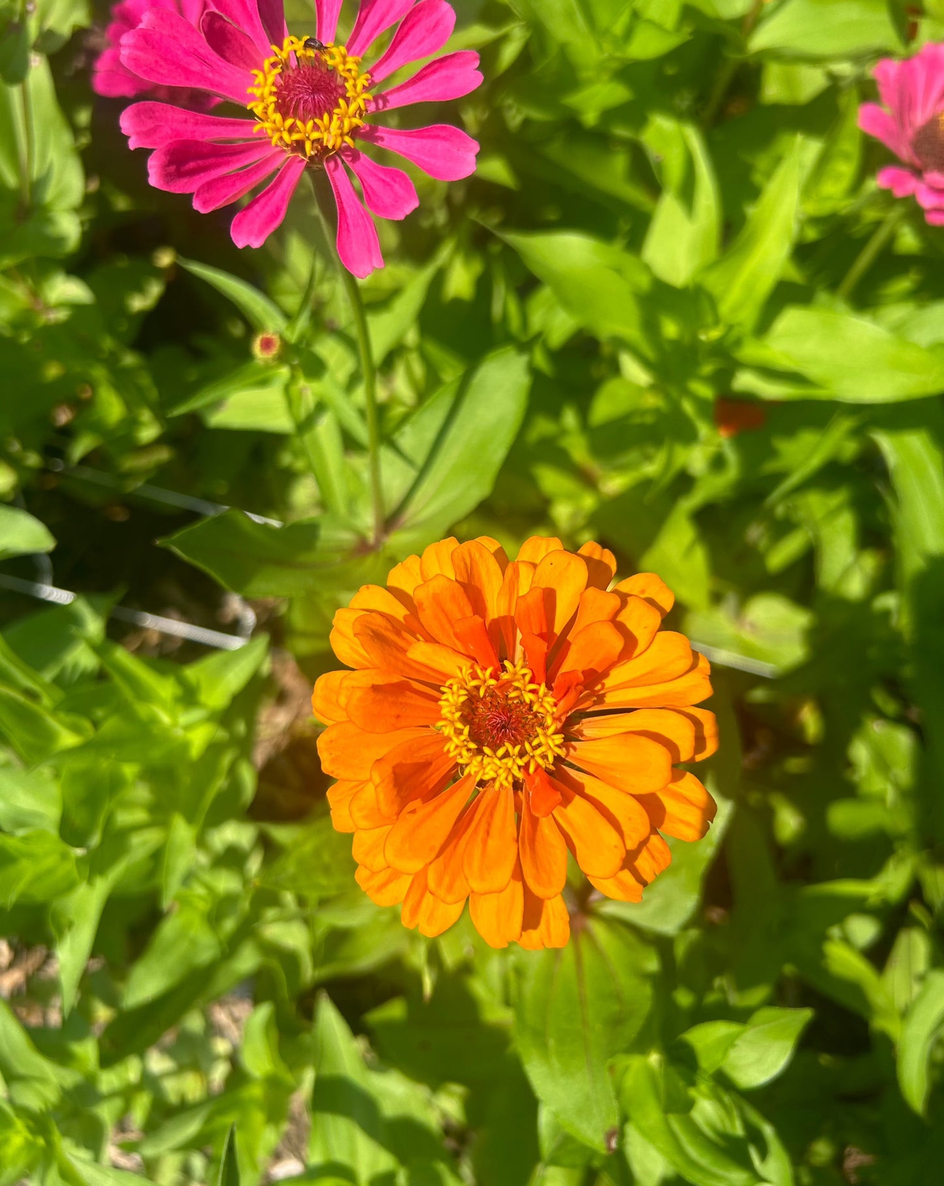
1. How wide do my fingers need to spread to hold the orange zinnia flower at pixel (511, 735)? Roughly is fine.
82 millimeters
2. Need the pink petal at pixel (178, 126)'s length. Roughly is fine.
27 millimeters
3. To pick up the clump of yellow stamen at pixel (507, 715), how wide is it across? Roughly is fine.
25 millimeters
4. Does the green leaf at pixel (583, 1024) measure less than 40 millimeters from side to side?
yep
5. The green stem at pixel (362, 349): how wide? Roughly is fine.
3 millimeters
6. Let me know the depth of the pink petal at pixel (178, 126). Roughly is fine.
235 millimeters
7. At what distance from the camera does the orange zinnia flower at pixel (511, 735) appear? Roughly is fine.
245 millimeters
